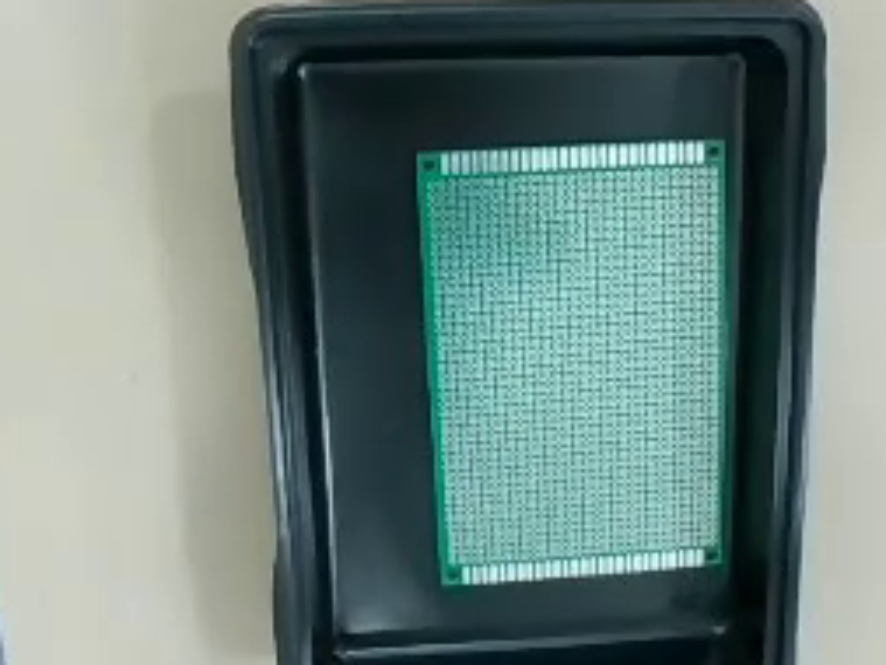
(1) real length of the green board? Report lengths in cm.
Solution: 11.8 cm
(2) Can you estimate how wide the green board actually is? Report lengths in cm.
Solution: 8.0 cm
